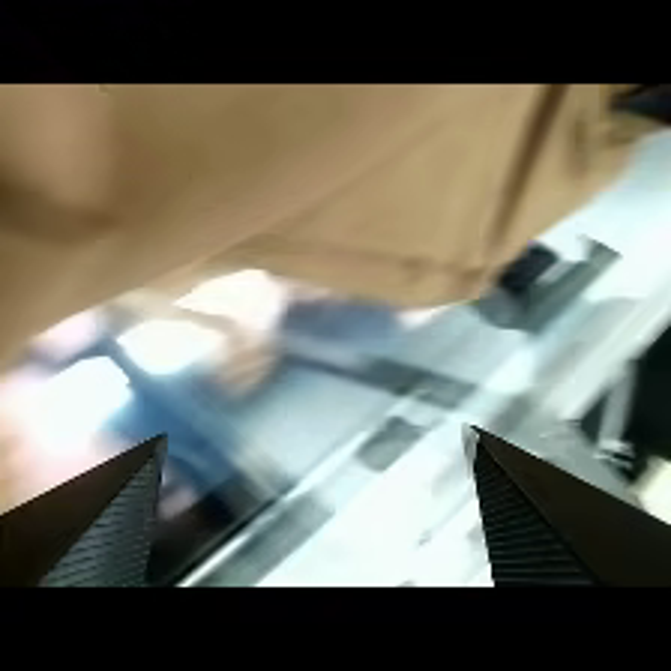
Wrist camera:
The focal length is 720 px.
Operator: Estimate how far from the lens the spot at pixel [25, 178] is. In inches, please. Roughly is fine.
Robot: Approximately 8 in
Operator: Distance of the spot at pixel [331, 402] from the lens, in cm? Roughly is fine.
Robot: Approximately 38 cm
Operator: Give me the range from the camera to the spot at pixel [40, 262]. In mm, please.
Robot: Approximately 213 mm
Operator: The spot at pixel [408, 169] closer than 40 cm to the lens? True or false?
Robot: True
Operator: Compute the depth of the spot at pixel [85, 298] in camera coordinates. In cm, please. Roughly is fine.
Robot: Approximately 23 cm
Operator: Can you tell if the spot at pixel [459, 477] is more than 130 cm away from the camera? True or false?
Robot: False
